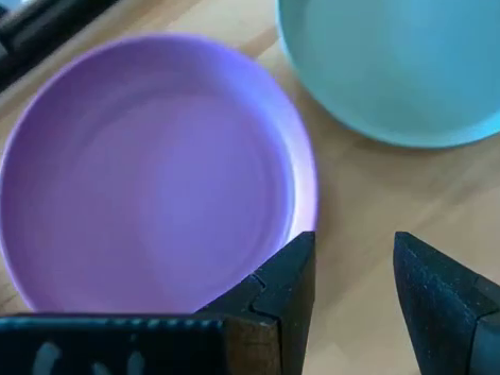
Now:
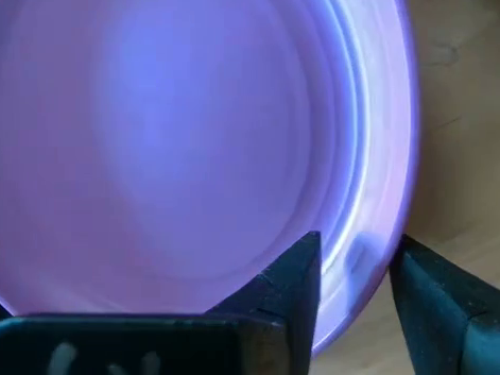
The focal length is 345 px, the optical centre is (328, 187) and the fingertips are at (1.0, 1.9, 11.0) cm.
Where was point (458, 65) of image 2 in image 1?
[334, 170]
